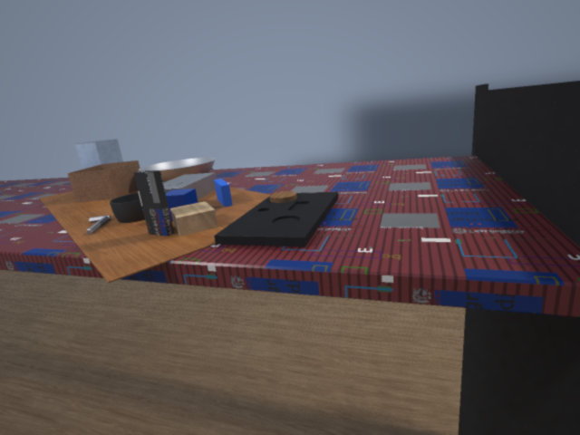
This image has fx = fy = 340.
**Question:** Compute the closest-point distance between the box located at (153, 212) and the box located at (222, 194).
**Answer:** 12 cm

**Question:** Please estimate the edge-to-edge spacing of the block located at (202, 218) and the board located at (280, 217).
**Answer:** 3 cm

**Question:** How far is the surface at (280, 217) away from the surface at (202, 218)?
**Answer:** 10 cm

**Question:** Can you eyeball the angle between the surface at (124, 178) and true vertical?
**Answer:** 0°

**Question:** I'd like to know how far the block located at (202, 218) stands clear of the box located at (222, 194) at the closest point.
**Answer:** 5 cm

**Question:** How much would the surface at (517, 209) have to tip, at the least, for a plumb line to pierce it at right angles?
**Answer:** 0°

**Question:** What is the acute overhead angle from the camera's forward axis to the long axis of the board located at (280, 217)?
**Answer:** 20°

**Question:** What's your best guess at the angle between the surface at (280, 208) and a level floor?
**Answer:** 0°

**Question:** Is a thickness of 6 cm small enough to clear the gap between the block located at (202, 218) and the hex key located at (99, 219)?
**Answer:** yes

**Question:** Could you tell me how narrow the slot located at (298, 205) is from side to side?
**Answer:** 2 cm

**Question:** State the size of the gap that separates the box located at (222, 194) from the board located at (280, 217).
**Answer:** 6 cm

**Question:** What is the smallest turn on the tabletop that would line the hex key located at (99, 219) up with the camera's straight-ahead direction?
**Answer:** 8°

